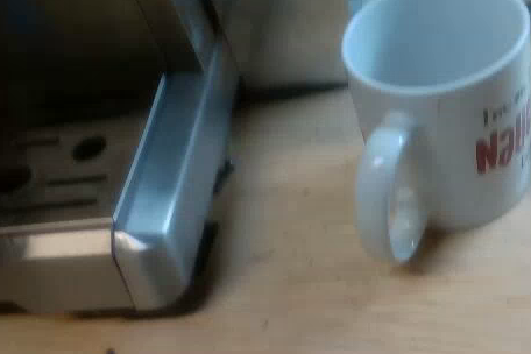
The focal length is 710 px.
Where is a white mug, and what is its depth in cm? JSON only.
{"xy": [437, 49], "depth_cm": 35.5}
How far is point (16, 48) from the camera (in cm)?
40.0
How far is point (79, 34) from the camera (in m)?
0.39
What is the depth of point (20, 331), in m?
0.38
